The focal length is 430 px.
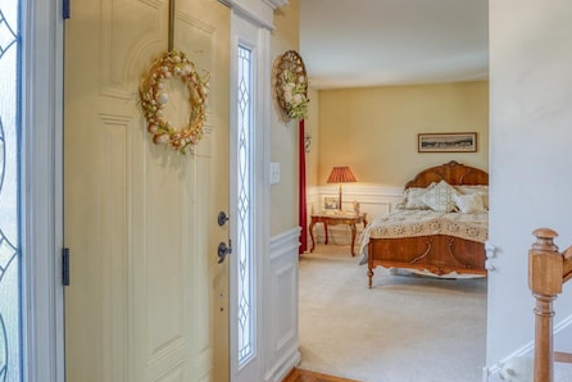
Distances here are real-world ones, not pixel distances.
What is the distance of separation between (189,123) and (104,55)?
0.46 metres

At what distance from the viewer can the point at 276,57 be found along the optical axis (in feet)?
8.07

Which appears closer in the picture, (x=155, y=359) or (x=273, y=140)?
(x=155, y=359)

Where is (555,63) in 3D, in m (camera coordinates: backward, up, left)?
(-2.09, 0.63, -1.33)

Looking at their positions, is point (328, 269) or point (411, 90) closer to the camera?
point (328, 269)

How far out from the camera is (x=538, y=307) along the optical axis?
132 cm

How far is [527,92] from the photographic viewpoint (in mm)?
2143

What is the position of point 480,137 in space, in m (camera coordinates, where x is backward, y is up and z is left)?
(-6.00, 0.75, -2.73)

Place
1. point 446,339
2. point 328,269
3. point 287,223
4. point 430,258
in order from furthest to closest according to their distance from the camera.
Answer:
point 328,269 → point 430,258 → point 446,339 → point 287,223

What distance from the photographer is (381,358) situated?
2.96 meters

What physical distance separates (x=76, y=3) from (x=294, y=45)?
1676 millimetres

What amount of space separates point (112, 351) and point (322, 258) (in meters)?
4.60

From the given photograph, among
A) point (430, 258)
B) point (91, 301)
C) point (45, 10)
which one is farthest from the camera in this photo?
point (430, 258)

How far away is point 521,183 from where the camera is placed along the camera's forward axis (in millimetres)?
2194

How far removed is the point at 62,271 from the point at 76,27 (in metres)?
0.70

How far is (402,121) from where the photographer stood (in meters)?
6.39

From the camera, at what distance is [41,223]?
1.14 m

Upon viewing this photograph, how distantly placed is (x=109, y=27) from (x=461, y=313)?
3.59 m

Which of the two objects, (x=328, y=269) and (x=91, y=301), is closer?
(x=91, y=301)

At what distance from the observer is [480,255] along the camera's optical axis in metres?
4.21

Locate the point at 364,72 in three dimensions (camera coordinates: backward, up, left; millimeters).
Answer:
(-5427, 1529, -1012)

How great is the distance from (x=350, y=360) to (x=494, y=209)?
140 cm

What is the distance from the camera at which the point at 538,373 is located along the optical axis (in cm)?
132
